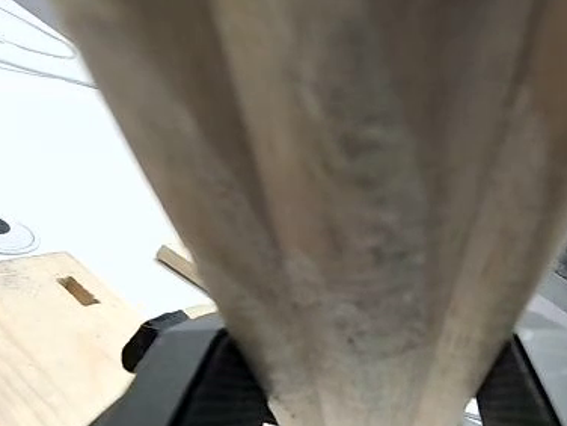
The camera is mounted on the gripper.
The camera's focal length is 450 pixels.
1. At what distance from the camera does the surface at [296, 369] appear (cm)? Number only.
7.3
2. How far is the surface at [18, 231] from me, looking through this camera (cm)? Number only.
45.9
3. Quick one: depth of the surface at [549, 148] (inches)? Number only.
1.7
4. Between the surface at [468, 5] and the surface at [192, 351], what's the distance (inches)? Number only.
2.3
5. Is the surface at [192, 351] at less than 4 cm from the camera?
No.
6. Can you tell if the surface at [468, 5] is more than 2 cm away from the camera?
Yes.
